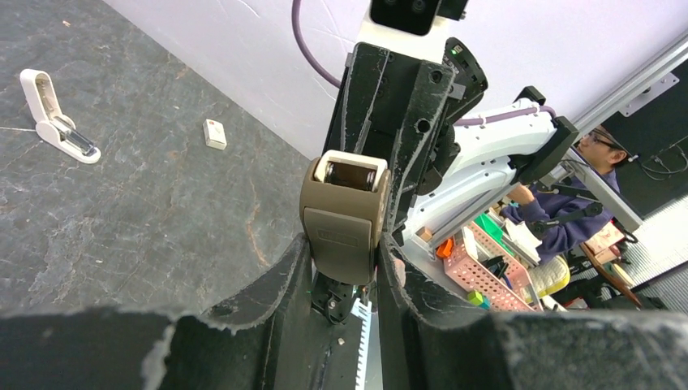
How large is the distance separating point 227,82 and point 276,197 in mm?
309

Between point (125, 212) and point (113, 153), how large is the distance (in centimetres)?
9.9

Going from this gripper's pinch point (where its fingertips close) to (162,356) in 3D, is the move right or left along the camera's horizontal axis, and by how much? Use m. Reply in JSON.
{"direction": "left", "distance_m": 0.016}

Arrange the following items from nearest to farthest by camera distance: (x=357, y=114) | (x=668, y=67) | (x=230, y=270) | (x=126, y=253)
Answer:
(x=357, y=114) < (x=126, y=253) < (x=230, y=270) < (x=668, y=67)

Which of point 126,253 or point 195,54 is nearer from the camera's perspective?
point 126,253

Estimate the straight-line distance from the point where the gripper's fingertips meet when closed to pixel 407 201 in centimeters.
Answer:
9.0

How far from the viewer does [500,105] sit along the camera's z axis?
0.720 metres

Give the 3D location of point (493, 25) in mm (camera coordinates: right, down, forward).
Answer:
(267, -315, 645)

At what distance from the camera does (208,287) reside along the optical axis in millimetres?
424

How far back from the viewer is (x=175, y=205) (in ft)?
1.544

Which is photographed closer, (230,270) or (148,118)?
(230,270)

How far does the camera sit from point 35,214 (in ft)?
1.148

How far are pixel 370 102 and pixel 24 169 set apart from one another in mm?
398

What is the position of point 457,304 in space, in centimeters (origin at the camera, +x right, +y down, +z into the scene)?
(2.3, 2.3, 7.5)

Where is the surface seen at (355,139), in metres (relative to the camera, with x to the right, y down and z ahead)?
(0.003, -0.031, 0.195)

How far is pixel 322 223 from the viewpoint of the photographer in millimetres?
119

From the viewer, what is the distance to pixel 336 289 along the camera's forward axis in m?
0.540

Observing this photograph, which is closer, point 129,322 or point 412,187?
point 129,322

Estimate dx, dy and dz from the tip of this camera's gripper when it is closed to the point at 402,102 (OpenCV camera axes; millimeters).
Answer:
(35, -76, 66)

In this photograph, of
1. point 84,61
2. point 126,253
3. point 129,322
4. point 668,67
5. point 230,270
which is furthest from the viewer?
point 668,67

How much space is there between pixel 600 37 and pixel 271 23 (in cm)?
62.2

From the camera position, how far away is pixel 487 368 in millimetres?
38

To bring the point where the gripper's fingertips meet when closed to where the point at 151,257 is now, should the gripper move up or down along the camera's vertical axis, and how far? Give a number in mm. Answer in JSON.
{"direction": "down", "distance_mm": 52}

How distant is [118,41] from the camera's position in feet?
2.024

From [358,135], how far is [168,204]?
0.367m

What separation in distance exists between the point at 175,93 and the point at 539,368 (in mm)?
713

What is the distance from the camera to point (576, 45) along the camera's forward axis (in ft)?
2.130
